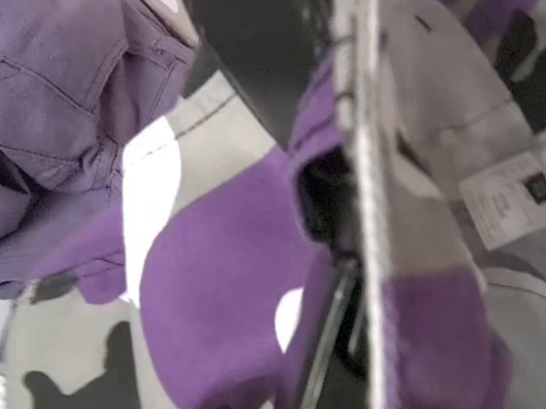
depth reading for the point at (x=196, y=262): 0.11 m
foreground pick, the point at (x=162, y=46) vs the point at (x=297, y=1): The point at (x=297, y=1)
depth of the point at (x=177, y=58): 0.48 m
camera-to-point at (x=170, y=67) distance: 0.47 m
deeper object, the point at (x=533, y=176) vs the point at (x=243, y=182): The point at (x=533, y=176)
